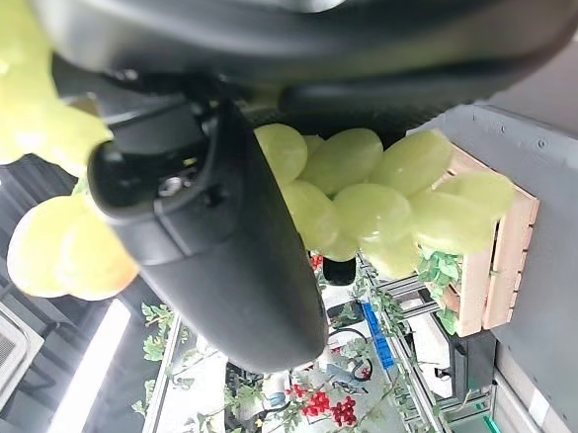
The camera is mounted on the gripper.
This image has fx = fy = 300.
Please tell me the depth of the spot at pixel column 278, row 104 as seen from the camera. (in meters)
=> 0.062 meters
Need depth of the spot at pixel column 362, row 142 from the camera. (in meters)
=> 0.110 meters
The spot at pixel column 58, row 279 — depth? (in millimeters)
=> 82 millimeters
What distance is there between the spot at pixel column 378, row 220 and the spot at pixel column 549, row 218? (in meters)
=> 0.583 meters
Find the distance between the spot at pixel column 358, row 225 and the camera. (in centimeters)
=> 10.4 centimeters
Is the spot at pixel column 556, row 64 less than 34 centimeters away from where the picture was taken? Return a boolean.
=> false
